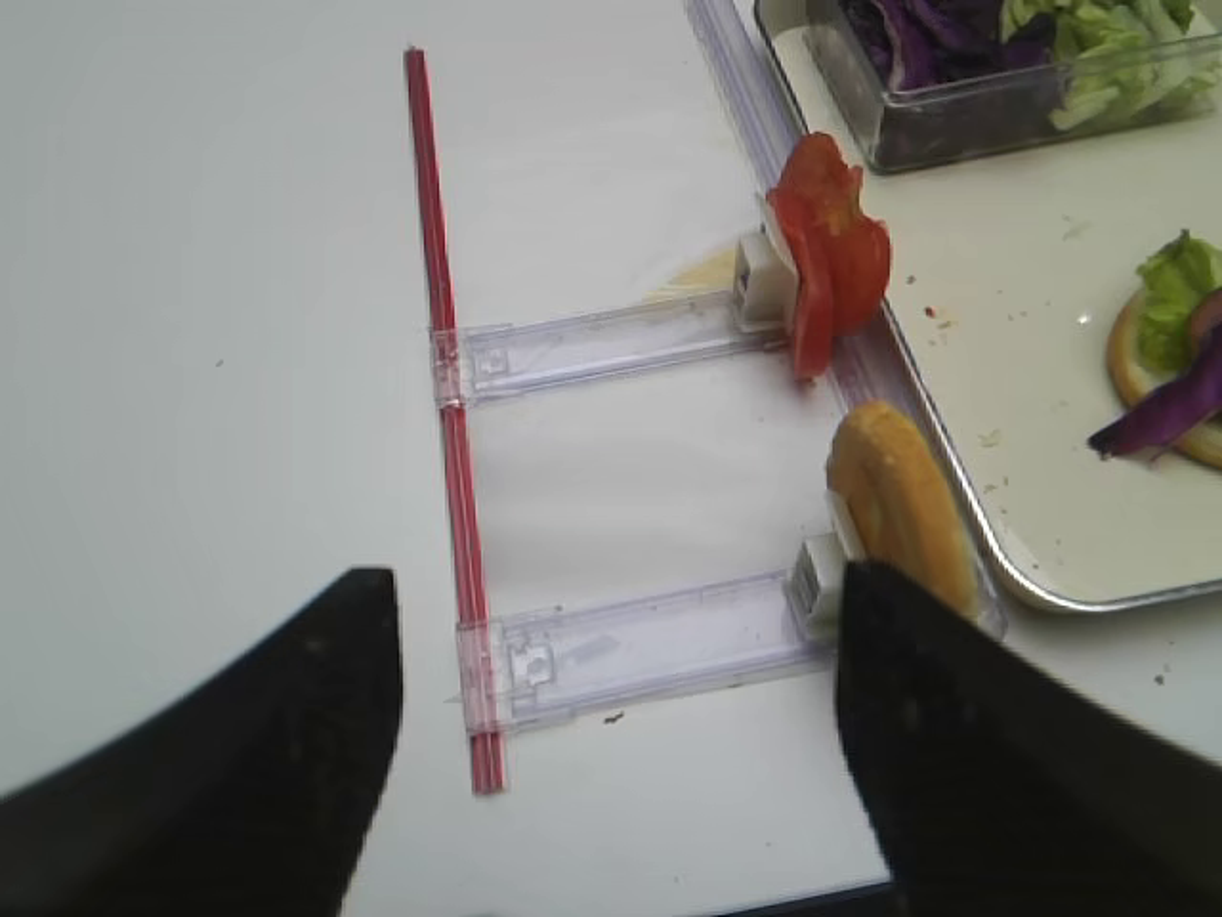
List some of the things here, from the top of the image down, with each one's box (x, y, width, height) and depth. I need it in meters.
- clear plastic container: [806, 0, 416, 174]; 0.436 m
- white tray: [758, 0, 464, 611]; 0.415 m
- purple cabbage: [842, 0, 214, 90]; 0.466 m
- green lettuce: [999, 0, 223, 132]; 0.459 m
- red plastic strip: [405, 48, 101, 747]; 0.318 m
- red tomato slice: [769, 134, 123, 200]; 0.382 m
- red tomato slice: [768, 187, 66, 195]; 0.357 m
- white plastic block: [733, 199, 67, 132]; 0.377 m
- green lettuce: [1138, 229, 84, 144]; 0.379 m
- clear plastic rail: [433, 290, 352, 115]; 0.406 m
- round orange cracker: [1107, 292, 115, 176]; 0.369 m
- round orange cracker: [827, 401, 153, 218]; 0.260 m
- clear plastic rail: [458, 571, 376, 163]; 0.332 m

